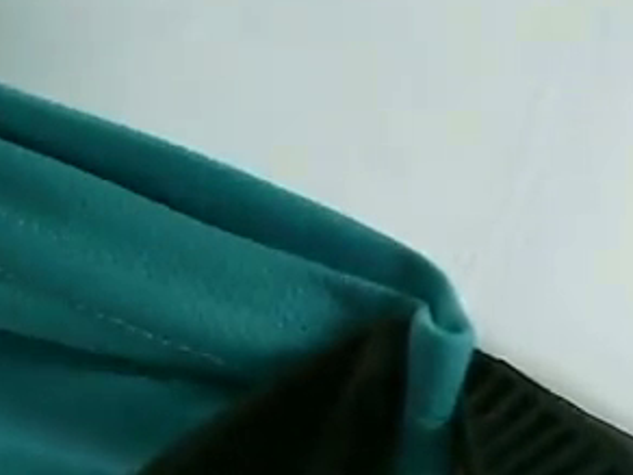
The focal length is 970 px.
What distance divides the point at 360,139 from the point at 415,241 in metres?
0.03

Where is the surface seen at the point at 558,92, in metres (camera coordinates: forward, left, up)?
(0.286, -0.072, 0.044)

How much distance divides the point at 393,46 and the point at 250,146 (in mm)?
51

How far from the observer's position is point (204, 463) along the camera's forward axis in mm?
109

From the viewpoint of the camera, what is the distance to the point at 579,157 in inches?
11.19

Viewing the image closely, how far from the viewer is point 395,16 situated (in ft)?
0.91

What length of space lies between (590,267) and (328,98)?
0.299 ft

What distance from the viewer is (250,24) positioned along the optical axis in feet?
0.88

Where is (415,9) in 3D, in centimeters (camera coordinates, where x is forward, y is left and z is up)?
(28.0, -2.8, 6.6)

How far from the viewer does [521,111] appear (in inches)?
11.12

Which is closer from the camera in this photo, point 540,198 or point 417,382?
point 417,382

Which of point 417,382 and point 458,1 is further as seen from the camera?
point 458,1

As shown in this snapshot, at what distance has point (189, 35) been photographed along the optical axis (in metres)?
0.27

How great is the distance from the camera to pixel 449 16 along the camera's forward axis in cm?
28.2

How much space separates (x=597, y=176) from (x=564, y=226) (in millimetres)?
19

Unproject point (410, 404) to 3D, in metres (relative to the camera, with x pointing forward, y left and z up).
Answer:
(0.132, -0.013, -0.023)

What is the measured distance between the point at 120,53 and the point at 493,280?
117 mm

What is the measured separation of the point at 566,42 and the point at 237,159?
10.6cm

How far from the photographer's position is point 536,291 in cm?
27.6

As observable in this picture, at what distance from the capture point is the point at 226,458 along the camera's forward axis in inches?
4.34

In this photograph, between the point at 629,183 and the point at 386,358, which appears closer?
the point at 386,358
